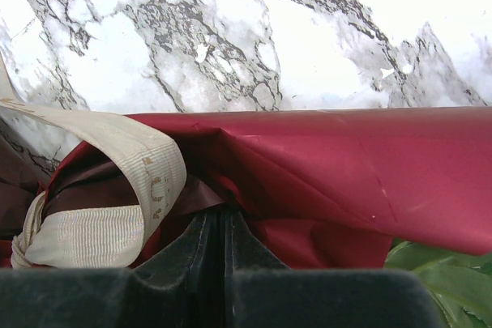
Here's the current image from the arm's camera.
Seen from the camera, the knot at column 20, row 243 lies at a depth of 125 mm.
Laterally, the knot at column 20, row 243 lies away from the gripper tips by 80 mm to the left.
